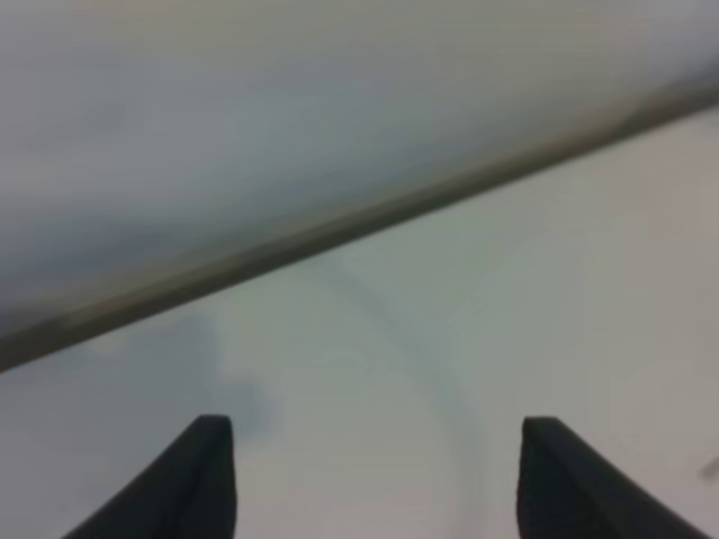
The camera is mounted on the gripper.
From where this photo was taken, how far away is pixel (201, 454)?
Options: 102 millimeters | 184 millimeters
102 millimeters
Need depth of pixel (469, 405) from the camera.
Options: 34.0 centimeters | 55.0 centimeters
34.0 centimeters
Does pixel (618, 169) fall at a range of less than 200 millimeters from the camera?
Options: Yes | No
No
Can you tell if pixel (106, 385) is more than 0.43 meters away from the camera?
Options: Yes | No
No
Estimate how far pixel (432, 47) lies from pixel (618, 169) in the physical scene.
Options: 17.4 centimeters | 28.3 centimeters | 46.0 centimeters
17.4 centimeters
